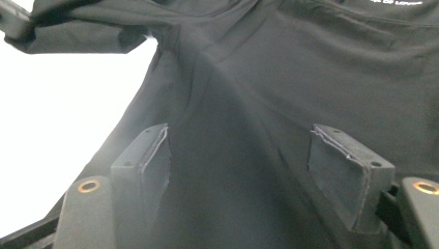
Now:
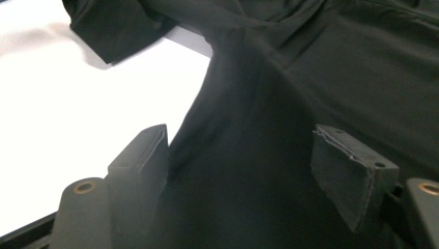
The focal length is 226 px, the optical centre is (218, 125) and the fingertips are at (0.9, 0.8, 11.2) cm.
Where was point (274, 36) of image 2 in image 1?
[211, 30]
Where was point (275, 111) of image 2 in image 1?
[210, 103]
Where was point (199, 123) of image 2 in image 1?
[138, 117]
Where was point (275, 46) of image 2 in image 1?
[212, 39]
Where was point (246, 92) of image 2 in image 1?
[184, 86]
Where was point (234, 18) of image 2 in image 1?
[171, 14]
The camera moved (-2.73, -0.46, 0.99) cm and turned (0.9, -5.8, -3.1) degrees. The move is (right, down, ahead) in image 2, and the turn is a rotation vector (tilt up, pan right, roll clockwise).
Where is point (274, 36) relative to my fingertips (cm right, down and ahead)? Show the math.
In image 1: (211, 30)
Lens distortion: small
With the camera's turn undone = (211, 30) rotated by (-0.9, 5.8, 3.1) degrees = (239, 34)
Shift in x = 239 - 274 = -35 px
Pixels from centre = 239 - 218 = 21 px
Depth = (focal length * move right - pixels from centre * move ahead) / shift = (226 * (-2.73) - 21 * 0.99) / (-35) = (-616.98 - 20.79) / (-35) = -637.77 / (-35) = 18.2 cm
Right of the camera = (x - centre x) * depth / focal length = (274 - 218) * 18.2 / 226 = 4.5 cm
Down from the camera = (y - centre y) * depth / focal length = (36 - 125) * 18.2 / 226 = -7.2 cm
Offset = (right, down, depth) - fingertips = (4.5, -7.2, 18.2) - (0.9, 0.8, 11.2) = (3.6, -8.0, 7.0) cm
Would the fingertips close on that exact spot? no
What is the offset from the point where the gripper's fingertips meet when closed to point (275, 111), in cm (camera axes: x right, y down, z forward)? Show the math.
In image 1: (210, 103)
Lens distortion: small
With the camera's turn undone = (210, 103) rotated by (-0.9, 5.8, 3.1) degrees = (234, 107)
Shift in x = 234 - 275 = -41 px
Pixels from centre = 234 - 218 = 16 px
Depth = (focal length * move right - pixels from centre * move ahead) / shift = (226 * (-2.73) - 16 * 0.99) / (-41) = (-616.98 - 15.84) / (-41) = -632.82 / (-41) = 15.4 cm
Right of the camera = (x - centre x) * depth / focal length = (275 - 218) * 15.4 / 226 = 3.9 cm
Down from the camera = (y - centre y) * depth / focal length = (111 - 125) * 15.4 / 226 = -1.0 cm
Offset = (right, down, depth) - fingertips = (3.9, -1.0, 15.4) - (0.9, 0.8, 11.2) = (3.0, -1.8, 4.2) cm
Would the fingertips close on that exact spot? no
